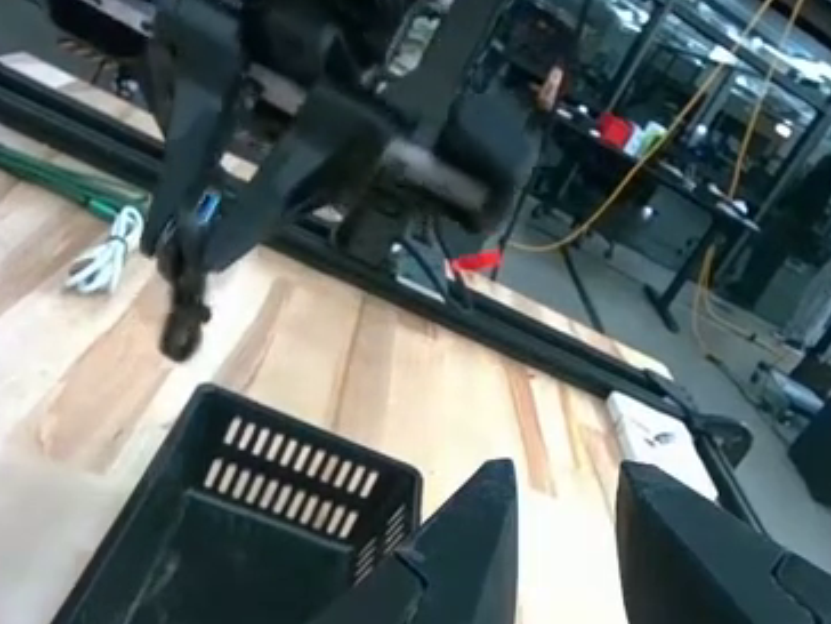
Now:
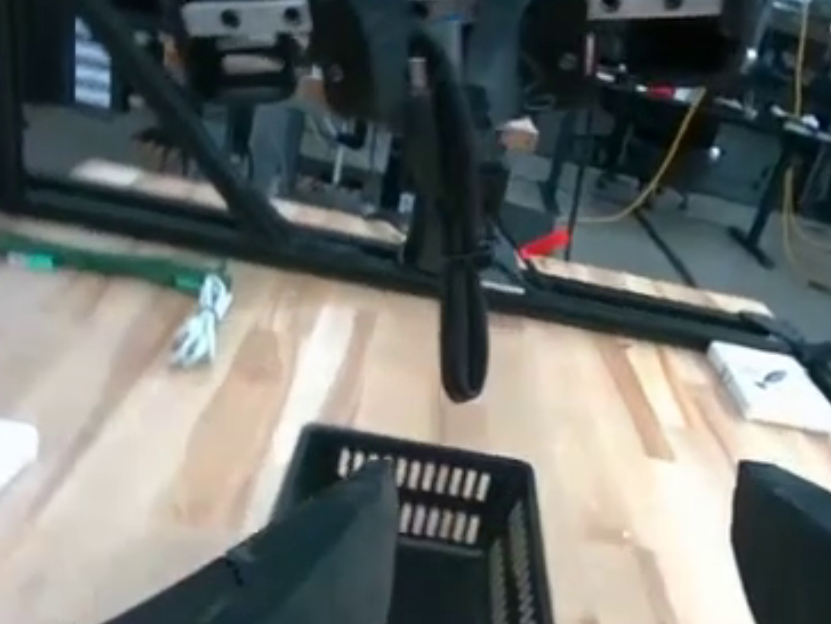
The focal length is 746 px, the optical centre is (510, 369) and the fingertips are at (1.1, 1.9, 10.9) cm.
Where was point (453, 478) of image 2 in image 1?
[340, 470]
